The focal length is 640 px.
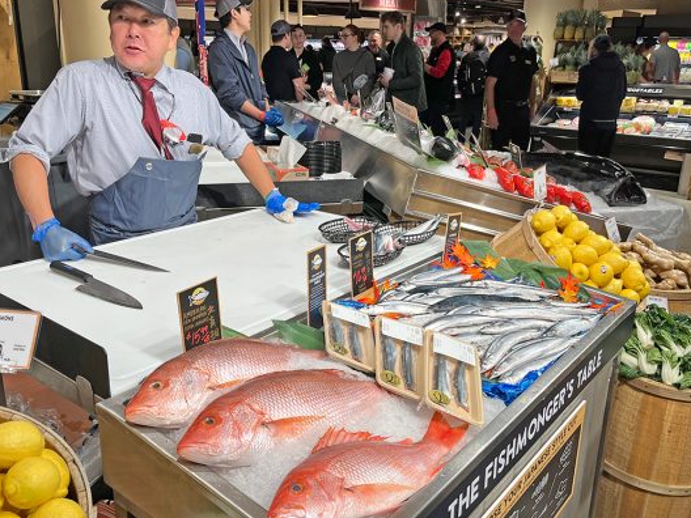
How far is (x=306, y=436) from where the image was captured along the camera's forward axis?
3.91ft

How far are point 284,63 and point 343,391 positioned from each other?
6283 millimetres

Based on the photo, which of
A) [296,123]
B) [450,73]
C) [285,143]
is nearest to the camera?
[285,143]

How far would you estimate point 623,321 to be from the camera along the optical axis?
1.97 meters

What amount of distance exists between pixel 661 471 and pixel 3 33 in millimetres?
6525

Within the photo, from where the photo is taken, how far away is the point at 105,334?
5.22 feet

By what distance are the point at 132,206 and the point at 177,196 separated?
0.60 feet

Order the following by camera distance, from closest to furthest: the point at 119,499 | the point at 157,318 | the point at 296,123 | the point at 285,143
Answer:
1. the point at 119,499
2. the point at 157,318
3. the point at 285,143
4. the point at 296,123

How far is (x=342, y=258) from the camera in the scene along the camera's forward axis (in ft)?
7.26

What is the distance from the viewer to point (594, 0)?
11923mm

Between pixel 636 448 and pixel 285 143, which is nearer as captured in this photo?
pixel 636 448

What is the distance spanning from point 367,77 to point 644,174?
13.0ft

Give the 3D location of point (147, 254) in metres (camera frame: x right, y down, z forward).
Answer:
(-0.68, -0.02, 2.19)

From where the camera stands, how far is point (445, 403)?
4.17 ft

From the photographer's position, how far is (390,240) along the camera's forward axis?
2.22 meters

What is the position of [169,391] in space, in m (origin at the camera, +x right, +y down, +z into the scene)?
(-0.33, 0.25, 1.19)

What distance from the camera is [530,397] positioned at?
4.65ft

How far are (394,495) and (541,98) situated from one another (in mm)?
10166

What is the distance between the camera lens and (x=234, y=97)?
495cm

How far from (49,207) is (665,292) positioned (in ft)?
8.82

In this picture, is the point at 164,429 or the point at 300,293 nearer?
the point at 164,429

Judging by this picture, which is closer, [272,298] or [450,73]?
[272,298]

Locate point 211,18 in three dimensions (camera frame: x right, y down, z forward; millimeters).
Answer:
(-5181, -9263, 24628)
